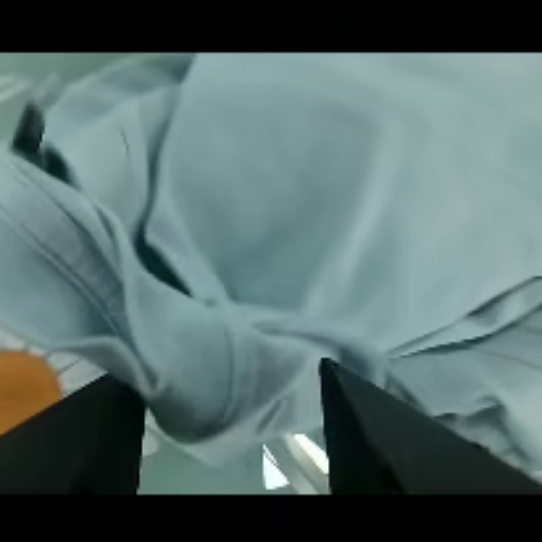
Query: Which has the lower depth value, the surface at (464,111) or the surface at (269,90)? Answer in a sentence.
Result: The surface at (269,90) is closer.
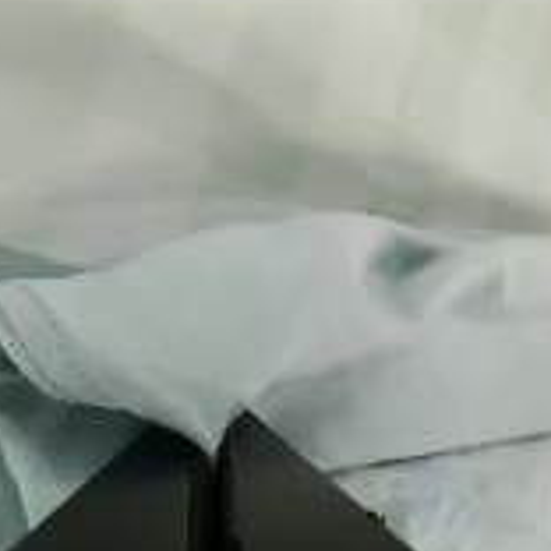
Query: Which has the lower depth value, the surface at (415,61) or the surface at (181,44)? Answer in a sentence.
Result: The surface at (181,44) is closer.
